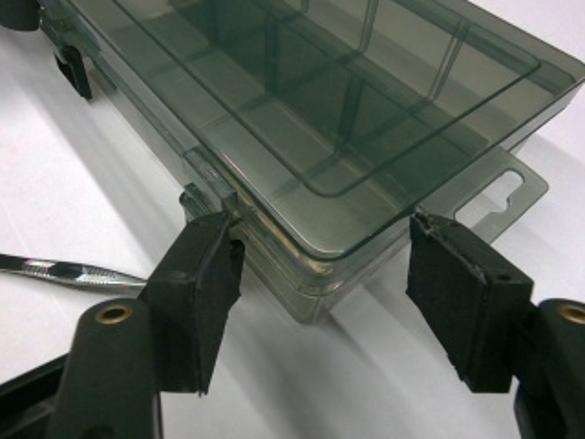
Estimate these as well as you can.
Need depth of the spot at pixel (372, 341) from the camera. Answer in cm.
12.8 centimetres

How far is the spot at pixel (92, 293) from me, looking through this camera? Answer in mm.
132 millimetres

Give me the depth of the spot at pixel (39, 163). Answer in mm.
160 millimetres

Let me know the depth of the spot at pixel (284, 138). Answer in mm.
176 millimetres

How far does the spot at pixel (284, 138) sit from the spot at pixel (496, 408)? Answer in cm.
12.7 centimetres

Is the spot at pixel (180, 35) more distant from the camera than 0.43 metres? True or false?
false

